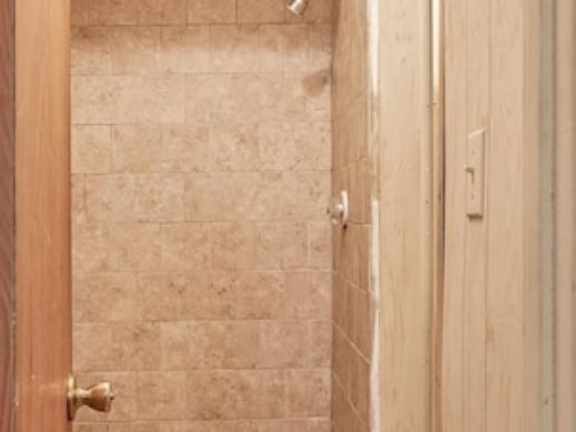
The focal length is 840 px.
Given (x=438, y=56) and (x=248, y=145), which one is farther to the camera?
(x=248, y=145)

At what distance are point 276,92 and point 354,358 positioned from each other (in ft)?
3.79

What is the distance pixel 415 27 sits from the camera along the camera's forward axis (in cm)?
194

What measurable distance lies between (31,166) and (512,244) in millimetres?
662

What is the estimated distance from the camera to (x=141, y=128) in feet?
10.4

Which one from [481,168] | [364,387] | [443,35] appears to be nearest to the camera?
[481,168]

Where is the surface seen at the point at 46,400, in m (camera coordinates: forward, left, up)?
(1.20, 0.35, -0.27)

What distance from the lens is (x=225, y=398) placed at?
3.16 meters

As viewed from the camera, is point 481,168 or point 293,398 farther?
point 293,398

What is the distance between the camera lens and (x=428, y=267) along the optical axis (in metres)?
1.96

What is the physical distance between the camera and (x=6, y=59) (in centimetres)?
99

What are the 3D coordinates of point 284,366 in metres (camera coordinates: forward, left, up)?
(3.18, 0.02, -0.57)

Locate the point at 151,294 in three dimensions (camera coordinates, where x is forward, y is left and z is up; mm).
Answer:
(3158, 520, -296)

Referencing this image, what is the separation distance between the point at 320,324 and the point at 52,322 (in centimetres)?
199

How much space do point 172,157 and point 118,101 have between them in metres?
0.29

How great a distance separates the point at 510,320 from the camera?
1165 millimetres

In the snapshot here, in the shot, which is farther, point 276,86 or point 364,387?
point 276,86

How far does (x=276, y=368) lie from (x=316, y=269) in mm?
404

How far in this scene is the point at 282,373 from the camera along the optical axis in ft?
10.4

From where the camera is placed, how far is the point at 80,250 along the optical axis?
3.13 meters

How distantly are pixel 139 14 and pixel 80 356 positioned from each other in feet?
4.28

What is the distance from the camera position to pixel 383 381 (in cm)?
196

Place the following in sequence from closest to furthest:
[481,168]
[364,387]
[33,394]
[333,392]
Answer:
[33,394]
[481,168]
[364,387]
[333,392]
